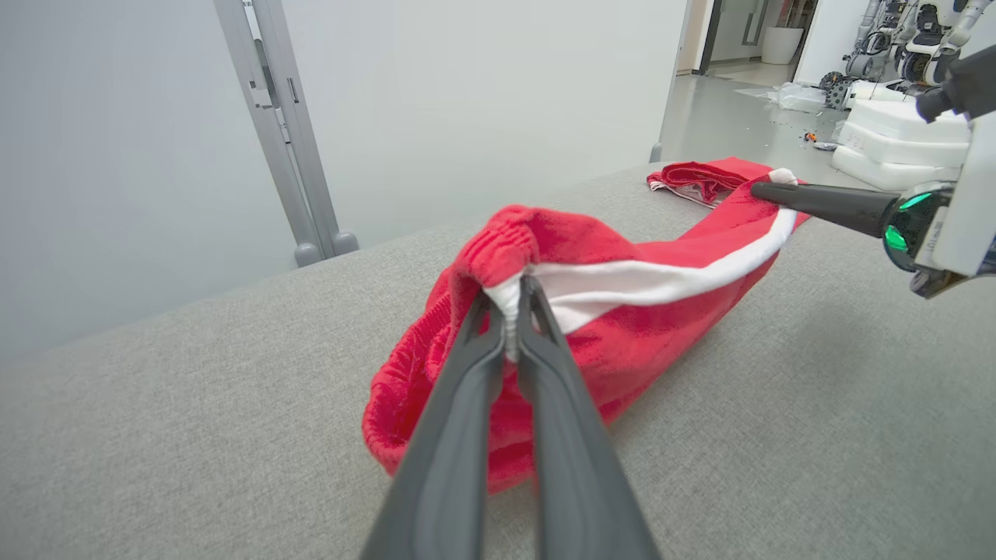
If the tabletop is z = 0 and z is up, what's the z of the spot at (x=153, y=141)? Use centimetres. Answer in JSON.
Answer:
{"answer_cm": 7}
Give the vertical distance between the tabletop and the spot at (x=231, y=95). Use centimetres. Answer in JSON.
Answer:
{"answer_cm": 11}
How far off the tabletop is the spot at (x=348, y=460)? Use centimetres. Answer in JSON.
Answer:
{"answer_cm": 0}
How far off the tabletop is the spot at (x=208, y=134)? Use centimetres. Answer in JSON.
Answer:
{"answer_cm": 6}
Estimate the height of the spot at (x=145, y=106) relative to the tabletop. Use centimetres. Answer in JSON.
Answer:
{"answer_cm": 11}
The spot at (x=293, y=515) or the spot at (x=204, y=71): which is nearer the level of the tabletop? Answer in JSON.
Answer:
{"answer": "spot at (x=293, y=515)"}
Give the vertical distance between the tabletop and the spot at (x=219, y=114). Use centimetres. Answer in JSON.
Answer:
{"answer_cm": 9}
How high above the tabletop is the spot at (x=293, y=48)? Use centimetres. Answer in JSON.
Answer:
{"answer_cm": 16}
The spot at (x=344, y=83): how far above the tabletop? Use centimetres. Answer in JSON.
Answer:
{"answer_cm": 11}
